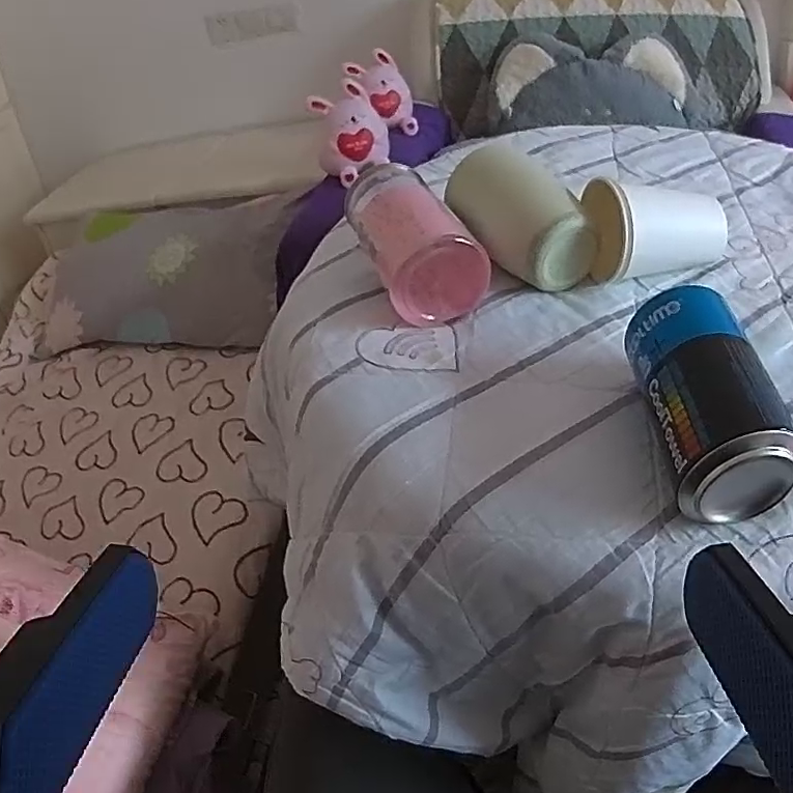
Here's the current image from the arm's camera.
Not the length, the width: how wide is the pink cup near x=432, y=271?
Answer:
approx. 6.0 cm
